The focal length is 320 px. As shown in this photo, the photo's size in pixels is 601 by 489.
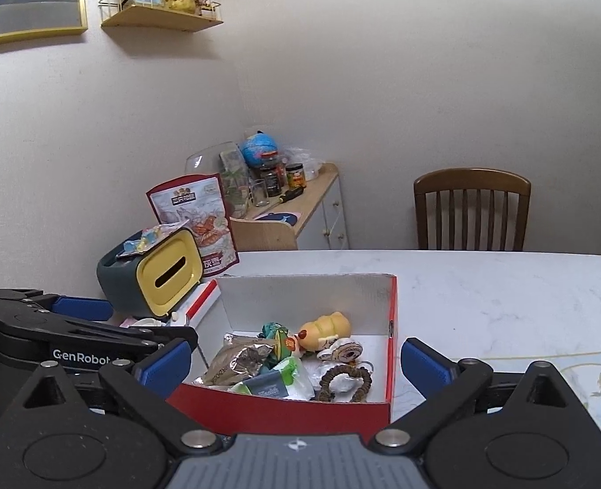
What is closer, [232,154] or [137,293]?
[137,293]

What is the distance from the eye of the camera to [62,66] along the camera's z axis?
526mm

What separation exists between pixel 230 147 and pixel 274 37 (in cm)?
52.2

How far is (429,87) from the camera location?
41.72 inches

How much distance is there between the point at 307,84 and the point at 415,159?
1.745 ft

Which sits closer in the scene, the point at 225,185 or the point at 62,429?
the point at 62,429

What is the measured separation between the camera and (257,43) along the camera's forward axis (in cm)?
118.8

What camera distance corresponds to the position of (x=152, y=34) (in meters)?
0.787

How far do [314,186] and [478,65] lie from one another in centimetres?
81.7

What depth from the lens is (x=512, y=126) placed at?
992 millimetres

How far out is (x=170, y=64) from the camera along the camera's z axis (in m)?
0.885

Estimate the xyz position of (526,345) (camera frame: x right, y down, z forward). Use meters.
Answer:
(0.355, 0.153, 0.398)

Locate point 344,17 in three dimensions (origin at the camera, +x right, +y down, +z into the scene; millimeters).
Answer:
(177, -889, 1033)

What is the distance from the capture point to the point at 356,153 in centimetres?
129.0

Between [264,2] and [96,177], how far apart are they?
1.019 m

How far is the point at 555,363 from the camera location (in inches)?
13.60

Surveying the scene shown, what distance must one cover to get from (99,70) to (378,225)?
1213 millimetres

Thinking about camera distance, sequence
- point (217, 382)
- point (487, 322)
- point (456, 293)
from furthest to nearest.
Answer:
point (456, 293) > point (487, 322) > point (217, 382)

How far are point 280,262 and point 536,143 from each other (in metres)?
1.089

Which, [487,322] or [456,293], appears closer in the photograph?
[487,322]

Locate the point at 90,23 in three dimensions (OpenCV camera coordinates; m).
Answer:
(-0.547, -0.594, 0.567)

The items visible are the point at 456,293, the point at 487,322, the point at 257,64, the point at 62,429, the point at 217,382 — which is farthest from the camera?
the point at 257,64

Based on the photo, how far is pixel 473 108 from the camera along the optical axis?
1.026m
